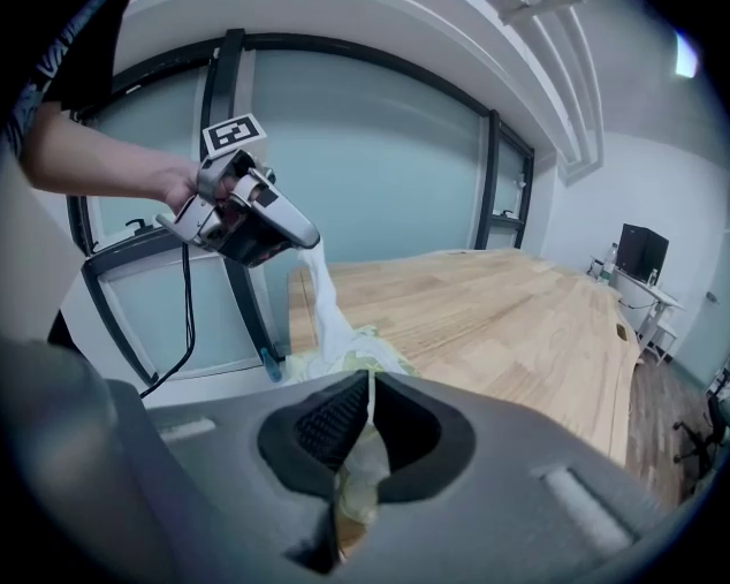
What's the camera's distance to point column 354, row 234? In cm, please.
Around 93.8 cm
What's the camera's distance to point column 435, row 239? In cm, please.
Around 119.7 cm
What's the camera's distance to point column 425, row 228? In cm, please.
Around 111.9 cm
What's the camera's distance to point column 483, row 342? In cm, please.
Around 23.8 cm
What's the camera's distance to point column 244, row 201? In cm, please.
Around 14.6 cm
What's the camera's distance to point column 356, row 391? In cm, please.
Around 9.1 cm
